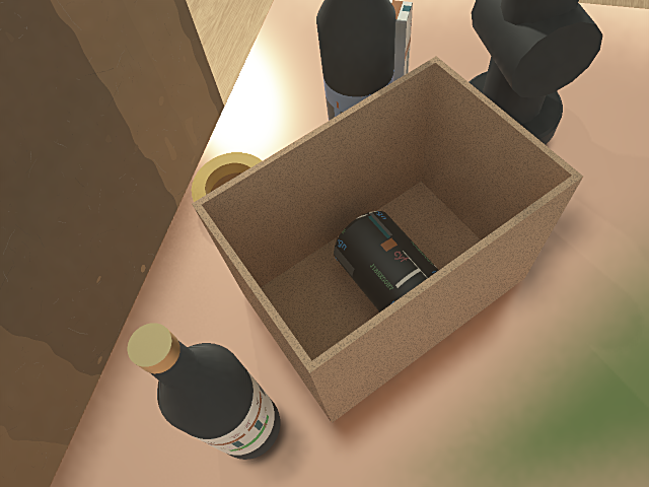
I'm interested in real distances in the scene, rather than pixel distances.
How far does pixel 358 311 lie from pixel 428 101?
26.6 centimetres

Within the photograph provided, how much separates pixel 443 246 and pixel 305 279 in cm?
18.7

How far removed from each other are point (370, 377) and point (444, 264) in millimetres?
203

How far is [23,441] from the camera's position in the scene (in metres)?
0.905

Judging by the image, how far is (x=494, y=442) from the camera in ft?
1.909

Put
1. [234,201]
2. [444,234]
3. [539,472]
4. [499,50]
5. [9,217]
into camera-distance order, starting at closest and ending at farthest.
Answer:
[234,201]
[539,472]
[499,50]
[444,234]
[9,217]

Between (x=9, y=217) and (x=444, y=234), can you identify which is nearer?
(x=444, y=234)

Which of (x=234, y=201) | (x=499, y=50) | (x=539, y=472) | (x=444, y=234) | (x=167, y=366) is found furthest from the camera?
(x=444, y=234)

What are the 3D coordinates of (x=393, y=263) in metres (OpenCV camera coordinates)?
(0.078, 0.022, 0.599)

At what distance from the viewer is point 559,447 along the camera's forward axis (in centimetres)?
57.4

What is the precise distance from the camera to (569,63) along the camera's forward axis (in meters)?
0.631

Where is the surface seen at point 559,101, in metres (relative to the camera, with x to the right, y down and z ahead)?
(0.334, -0.201, 0.754)

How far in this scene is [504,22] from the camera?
623mm

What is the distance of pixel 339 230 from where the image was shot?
0.710 m

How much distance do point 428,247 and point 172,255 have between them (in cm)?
34.8

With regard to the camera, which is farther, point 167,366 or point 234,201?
point 234,201

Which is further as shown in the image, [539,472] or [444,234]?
[444,234]

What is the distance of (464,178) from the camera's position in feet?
2.107

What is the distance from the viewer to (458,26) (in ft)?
2.933

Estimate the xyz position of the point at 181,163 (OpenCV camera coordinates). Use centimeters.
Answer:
(-33.8, -18.7, 124.8)

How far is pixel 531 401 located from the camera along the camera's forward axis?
1.965 feet

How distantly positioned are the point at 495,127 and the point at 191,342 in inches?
17.28

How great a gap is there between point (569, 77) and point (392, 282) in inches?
13.43
